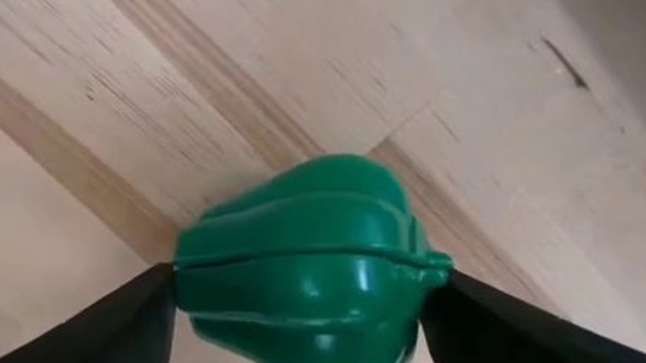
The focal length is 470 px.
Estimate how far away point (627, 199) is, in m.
0.114
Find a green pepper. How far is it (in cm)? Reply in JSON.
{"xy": [312, 267], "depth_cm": 8.5}
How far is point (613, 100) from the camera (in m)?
0.106
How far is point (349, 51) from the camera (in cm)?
10.7
